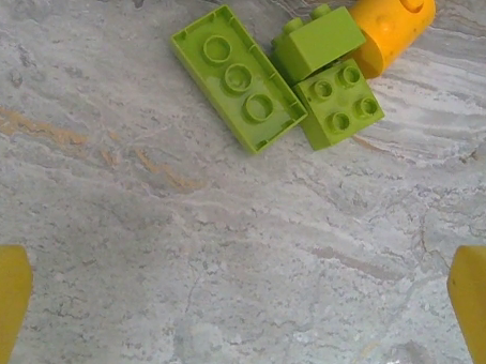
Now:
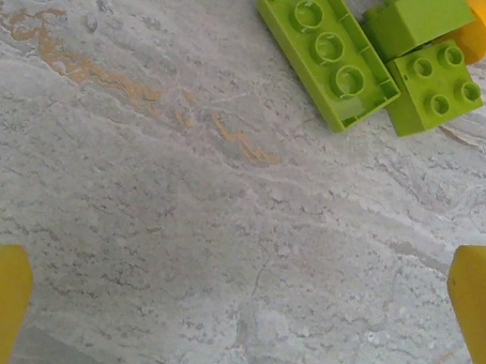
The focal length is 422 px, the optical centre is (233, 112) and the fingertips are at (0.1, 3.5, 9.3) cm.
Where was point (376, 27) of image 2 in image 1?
[281, 54]
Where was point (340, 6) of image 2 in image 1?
[247, 39]
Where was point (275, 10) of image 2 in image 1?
[185, 49]
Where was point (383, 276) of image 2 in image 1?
[308, 280]
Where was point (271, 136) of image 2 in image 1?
[193, 164]
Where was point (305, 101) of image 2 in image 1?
[223, 128]
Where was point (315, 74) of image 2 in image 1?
[226, 104]
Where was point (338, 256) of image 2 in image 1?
[264, 267]
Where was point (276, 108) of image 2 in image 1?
[196, 137]
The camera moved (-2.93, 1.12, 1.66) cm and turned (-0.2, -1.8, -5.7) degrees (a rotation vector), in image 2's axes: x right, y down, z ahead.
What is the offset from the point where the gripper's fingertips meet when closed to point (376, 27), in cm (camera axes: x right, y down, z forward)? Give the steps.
Match in image 1: (281, 54)
Lens distortion: small
Corrected for the turn = (281, 54) rotated by (0.2, 1.8, 5.7) degrees = (300, 58)
Parallax in x = 300 - 376 = -76 px
Pixels from centre = 300 - 233 = 67 px
Depth = (focal length * move right - pixels from centre * move ahead) / parallax = (422 * (-2.93) - 67 * 1.66) / (-76) = (-1236.46 - 111.22) / (-76) = -1347.68 / (-76) = 17.7 cm
Right of the camera = (x - centre x) * depth / focal length = (376 - 233) * 17.7 / 422 = 6.0 cm
Down from the camera = (y - centre y) * depth / focal length = (27 - 112) * 17.7 / 422 = -3.6 cm
From the fingertips = (right, down, depth) - fingertips = (6.0, -3.6, 17.7) - (0.1, 3.5, 9.3) = (5.9, -7.1, 8.4) cm
Is that point where the fingertips would close? no
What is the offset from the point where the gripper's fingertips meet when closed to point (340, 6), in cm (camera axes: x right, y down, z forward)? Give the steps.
Match in image 1: (247, 39)
Lens distortion: small
Corrected for the turn = (247, 39) rotated by (0.2, 1.8, 5.7) degrees = (268, 40)
Parallax in x = 268 - 340 = -72 px
Pixels from centre = 268 - 233 = 35 px
Depth = (focal length * move right - pixels from centre * move ahead) / parallax = (422 * (-2.93) - 35 * 1.66) / (-72) = (-1236.46 - 58.1) / (-72) = -1294.56 / (-72) = 18.0 cm
Right of the camera = (x - centre x) * depth / focal length = (340 - 233) * 18.0 / 422 = 4.6 cm
Down from the camera = (y - centre y) * depth / focal length = (6 - 112) * 18.0 / 422 = -4.5 cm
From the fingertips = (right, down, depth) - fingertips = (4.6, -4.5, 18.0) - (0.1, 3.5, 9.3) = (4.5, -8.0, 8.7) cm
Is that point where the fingertips would close? no
